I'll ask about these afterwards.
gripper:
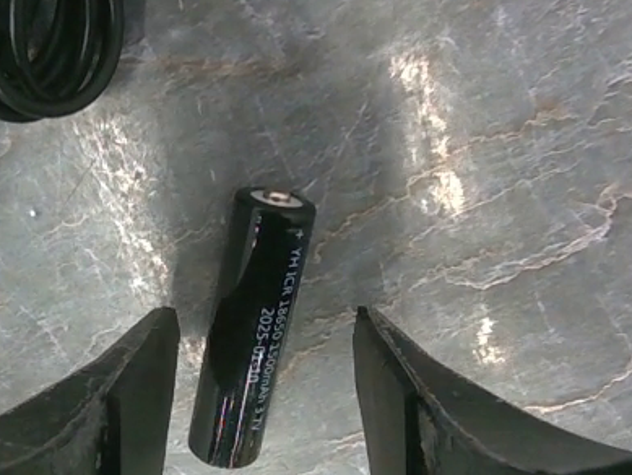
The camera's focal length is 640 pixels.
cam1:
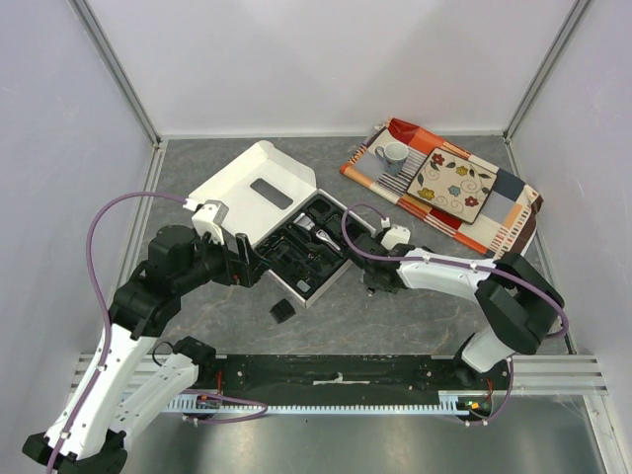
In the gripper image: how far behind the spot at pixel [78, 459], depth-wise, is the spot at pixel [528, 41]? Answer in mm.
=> 66
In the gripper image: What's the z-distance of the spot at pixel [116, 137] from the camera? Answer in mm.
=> 143
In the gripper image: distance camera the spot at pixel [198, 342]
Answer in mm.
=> 159
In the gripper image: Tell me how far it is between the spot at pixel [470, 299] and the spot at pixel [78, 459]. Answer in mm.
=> 107
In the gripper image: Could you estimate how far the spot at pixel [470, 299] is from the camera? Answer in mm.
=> 157
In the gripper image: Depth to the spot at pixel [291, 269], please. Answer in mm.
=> 138
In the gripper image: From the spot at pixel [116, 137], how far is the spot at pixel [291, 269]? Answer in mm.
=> 50
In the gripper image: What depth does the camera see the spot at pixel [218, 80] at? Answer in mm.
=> 139
